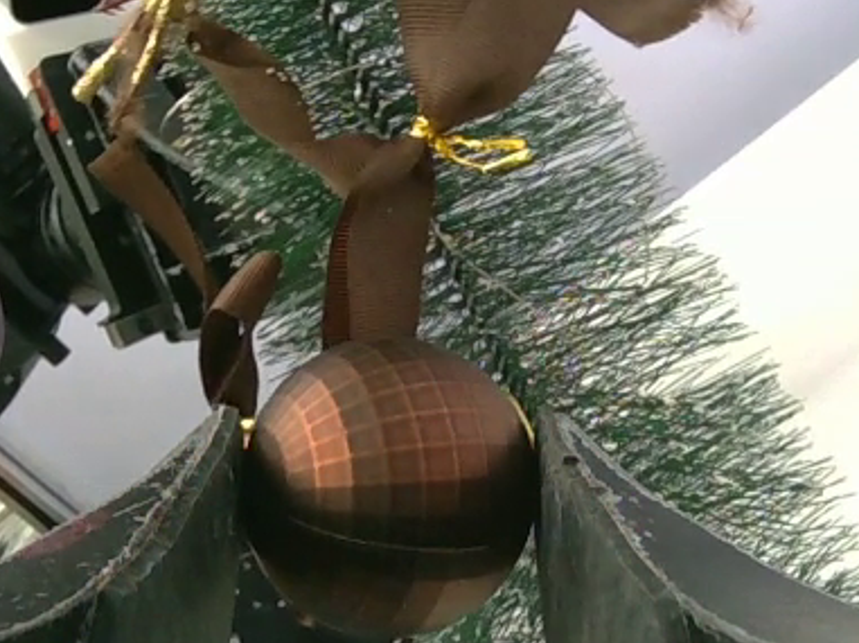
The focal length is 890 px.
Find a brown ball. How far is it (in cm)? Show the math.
Location: (391, 470)
Endpoints: (390, 341), (390, 635)
Apparent span = 635 - 341 = 294 px
Real span ≈ 4.4 cm
Distance from the camera = focal length · real span / apparent span = 890 · 4.4 / 294 = 13.3 cm
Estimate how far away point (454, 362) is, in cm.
14.2
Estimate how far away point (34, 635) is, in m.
0.062
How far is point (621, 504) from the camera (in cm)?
10.4
